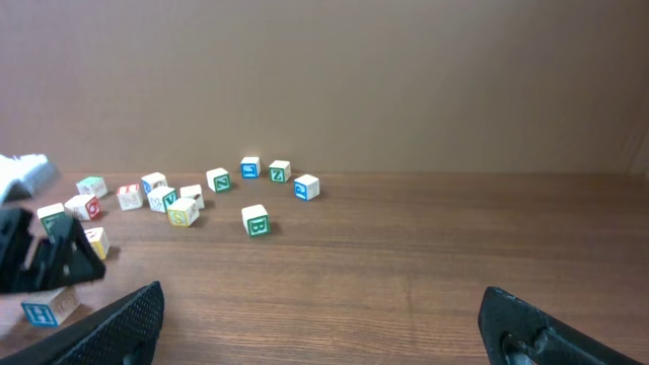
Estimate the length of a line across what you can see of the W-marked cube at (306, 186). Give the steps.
Physical span ≈ 4.1 cm
Edge pixels: (306, 174), (306, 200)
Span in the image = 200 - 174 = 26 px
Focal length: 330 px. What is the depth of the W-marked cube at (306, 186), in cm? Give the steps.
Depth = focal length × physical span / span in the image = 330 × 4.1 / 26 = 52.0 cm
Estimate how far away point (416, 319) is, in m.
0.316
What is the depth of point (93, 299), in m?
0.348
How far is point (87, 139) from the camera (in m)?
0.641
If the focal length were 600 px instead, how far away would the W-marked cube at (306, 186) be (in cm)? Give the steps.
Depth = focal length × physical span / span in the image = 600 × 4.1 / 26 = 94.6 cm
